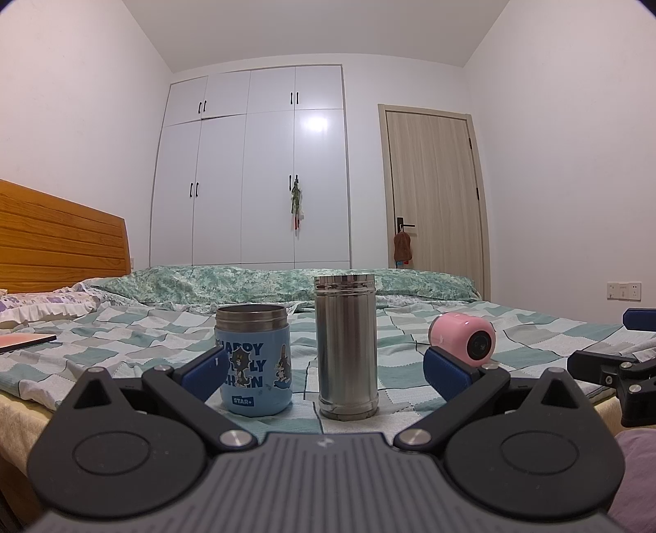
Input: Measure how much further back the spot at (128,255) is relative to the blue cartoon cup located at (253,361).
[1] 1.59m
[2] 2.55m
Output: 1
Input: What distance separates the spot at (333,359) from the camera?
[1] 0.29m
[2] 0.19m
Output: 1
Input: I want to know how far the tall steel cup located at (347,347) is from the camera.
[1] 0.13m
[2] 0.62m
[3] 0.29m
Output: 3
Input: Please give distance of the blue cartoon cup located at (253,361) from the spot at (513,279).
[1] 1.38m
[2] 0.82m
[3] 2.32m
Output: 3
